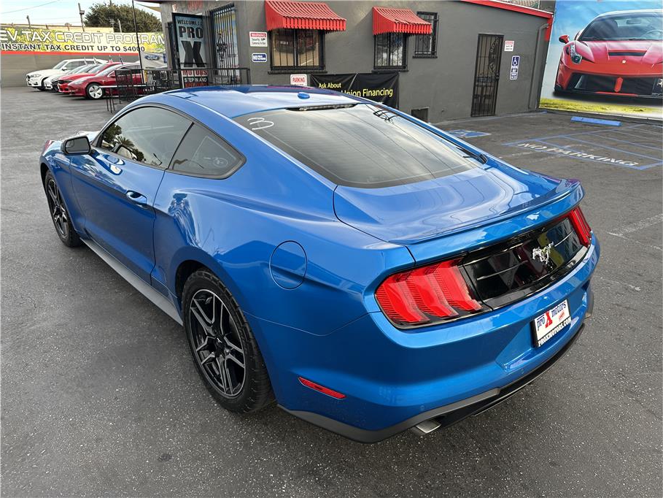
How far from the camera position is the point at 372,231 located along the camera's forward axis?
68.0 inches

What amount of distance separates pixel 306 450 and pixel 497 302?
1123 mm

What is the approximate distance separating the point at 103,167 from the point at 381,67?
11653mm

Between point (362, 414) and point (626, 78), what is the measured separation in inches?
728

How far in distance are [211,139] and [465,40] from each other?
47.8ft

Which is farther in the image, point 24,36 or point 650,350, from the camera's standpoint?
point 24,36

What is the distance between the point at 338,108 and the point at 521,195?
1301 millimetres

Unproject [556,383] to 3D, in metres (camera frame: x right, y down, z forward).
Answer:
(1.27, 0.76, 2.62)

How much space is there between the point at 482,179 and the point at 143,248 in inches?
78.3

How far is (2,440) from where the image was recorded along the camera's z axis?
223cm

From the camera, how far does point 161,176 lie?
2.64m

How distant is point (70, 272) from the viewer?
3.99 m

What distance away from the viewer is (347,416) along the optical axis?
1760mm

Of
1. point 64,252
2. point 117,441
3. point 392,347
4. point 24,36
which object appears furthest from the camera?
point 24,36

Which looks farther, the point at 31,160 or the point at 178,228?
the point at 31,160

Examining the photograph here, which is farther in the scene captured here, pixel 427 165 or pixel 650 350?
pixel 650 350

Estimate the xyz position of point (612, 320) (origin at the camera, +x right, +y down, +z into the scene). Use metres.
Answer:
(1.96, 0.50, 3.26)

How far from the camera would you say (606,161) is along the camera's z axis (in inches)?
355

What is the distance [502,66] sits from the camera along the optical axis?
16365 millimetres

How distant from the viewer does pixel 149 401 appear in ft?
8.15

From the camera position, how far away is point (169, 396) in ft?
8.29

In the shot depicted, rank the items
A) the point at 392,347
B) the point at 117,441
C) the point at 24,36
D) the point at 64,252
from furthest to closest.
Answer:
the point at 24,36
the point at 64,252
the point at 117,441
the point at 392,347

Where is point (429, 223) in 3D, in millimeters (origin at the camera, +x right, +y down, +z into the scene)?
(373, -95, 1772)
